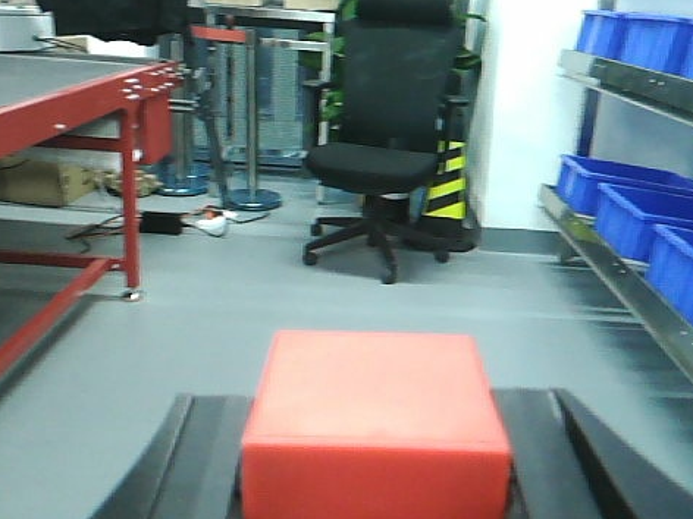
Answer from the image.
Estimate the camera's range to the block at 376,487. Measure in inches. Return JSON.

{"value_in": 3.4}

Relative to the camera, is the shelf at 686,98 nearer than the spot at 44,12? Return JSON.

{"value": true}

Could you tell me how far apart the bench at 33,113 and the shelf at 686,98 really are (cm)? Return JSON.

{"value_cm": 155.8}

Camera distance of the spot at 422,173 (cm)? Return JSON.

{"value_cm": 266.1}

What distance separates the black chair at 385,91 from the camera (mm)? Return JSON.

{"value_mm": 3009}

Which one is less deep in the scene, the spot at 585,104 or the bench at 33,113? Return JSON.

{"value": "bench at 33,113"}

